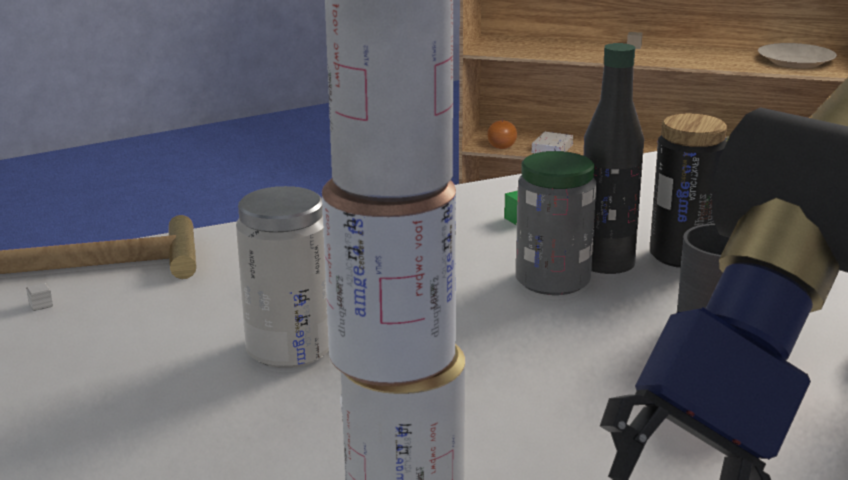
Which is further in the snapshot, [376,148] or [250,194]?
[250,194]

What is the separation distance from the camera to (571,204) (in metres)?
1.117

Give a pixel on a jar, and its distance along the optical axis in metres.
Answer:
(555, 222), 1.123 metres

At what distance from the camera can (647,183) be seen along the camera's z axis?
1440mm

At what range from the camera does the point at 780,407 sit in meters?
0.699

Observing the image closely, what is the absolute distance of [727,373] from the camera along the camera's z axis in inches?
27.32

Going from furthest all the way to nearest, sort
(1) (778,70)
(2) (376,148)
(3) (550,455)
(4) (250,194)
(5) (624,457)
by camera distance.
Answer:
1. (1) (778,70)
2. (4) (250,194)
3. (3) (550,455)
4. (5) (624,457)
5. (2) (376,148)

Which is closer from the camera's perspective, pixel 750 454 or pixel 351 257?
pixel 351 257

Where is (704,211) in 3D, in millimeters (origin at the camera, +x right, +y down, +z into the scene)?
(285, -29, 1186)

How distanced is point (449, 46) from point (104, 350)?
0.589 meters

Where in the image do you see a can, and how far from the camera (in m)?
(390,285), 0.628 m

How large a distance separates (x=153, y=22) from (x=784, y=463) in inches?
122.85

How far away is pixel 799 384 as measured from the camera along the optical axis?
0.705 meters

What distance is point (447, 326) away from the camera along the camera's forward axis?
66.0 cm

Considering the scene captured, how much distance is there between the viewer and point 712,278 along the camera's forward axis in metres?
1.037

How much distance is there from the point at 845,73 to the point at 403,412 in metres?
2.220

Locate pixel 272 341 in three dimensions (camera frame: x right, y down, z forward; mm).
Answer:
(-132, 88, 1018)

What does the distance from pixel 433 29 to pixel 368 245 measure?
0.119 meters

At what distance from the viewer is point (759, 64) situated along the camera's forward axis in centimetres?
268.7
